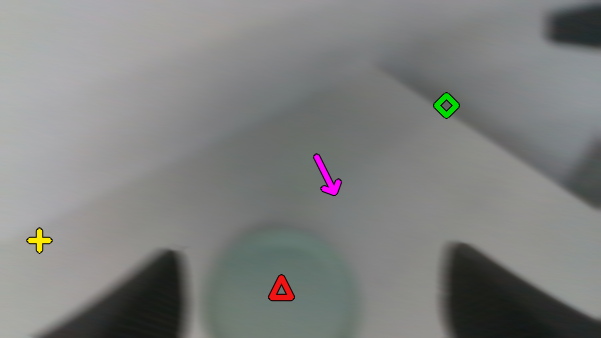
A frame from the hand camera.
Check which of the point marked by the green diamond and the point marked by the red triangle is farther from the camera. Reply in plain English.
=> I'd go with the point marked by the green diamond.
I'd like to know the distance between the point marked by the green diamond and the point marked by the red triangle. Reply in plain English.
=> roughly 65.9 centimeters
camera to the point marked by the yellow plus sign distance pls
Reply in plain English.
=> 58.5 centimeters.
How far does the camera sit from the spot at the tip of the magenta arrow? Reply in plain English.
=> Roughly 66.9 centimeters from the viewpoint.
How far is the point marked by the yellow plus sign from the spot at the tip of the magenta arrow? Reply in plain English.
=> About 42.2 centimeters.
